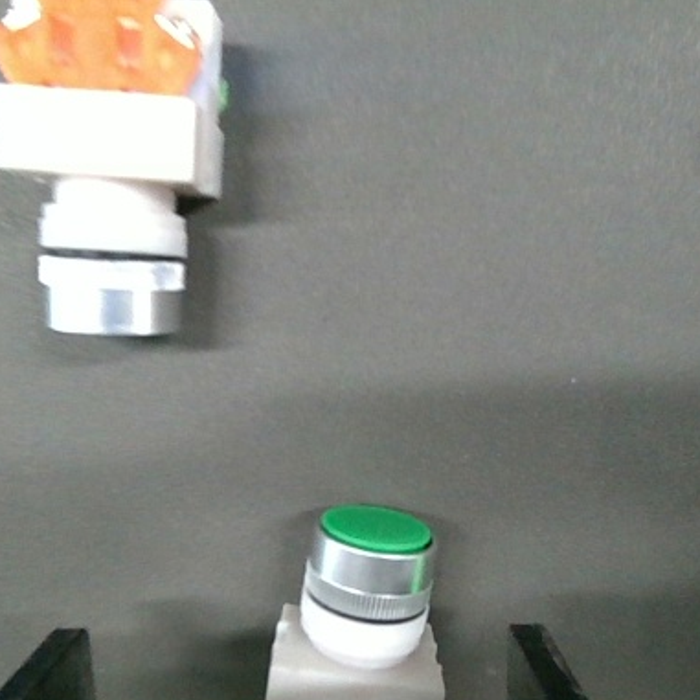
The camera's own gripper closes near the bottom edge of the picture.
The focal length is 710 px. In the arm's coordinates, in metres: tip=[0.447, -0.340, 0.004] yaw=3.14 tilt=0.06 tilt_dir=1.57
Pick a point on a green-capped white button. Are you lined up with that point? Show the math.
Green-capped white button: at (370, 636)
Going straight down, the gripper lands at: (302, 673)
Error right in the image ≈ 0.015 m
Error up in the image ≈ 0.016 m
Image right, in the arm's axes = (cos(yaw), sin(yaw)) = (cos(3.14), sin(3.14)) = (-1.000, 0.002)
Image up, in the arm's axes = (-sin(yaw), cos(yaw)) = (-0.002, -1.000)
Move = error right × image right + error up × image up = 0.015 × (-1.000, 0.002) + 0.016 × (-0.002, -1.000) = (-0.015, -0.016) m
Goal = tip + move = (0.447, -0.340) + (-0.015, -0.016) = (0.432, -0.356) m
Length of the move = √((-0.015)² + (-0.016)²) = 0.022 m
Lined up (within 0.02 m)? 0.022 ≥ 0.02, so no
